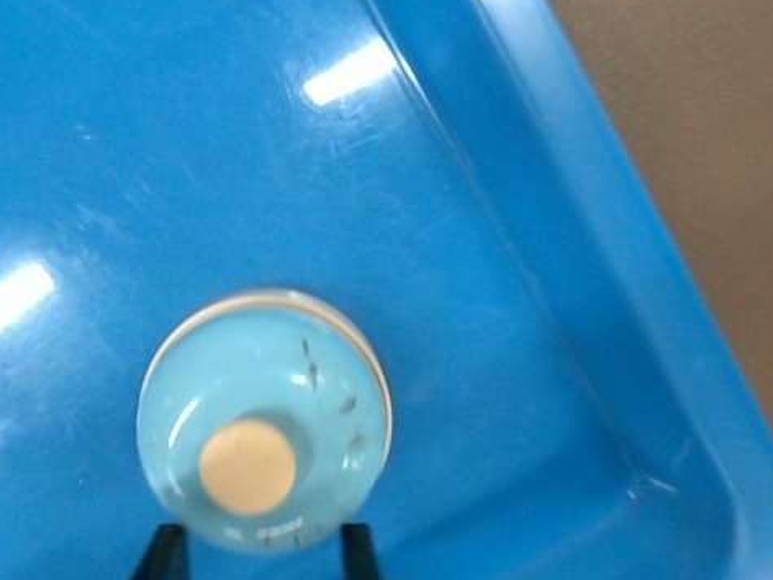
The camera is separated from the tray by 5.7 inches.
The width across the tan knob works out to 0.8 inches.
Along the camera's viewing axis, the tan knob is 5.3 inches out.
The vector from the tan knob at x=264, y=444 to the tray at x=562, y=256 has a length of 3.2 inches.
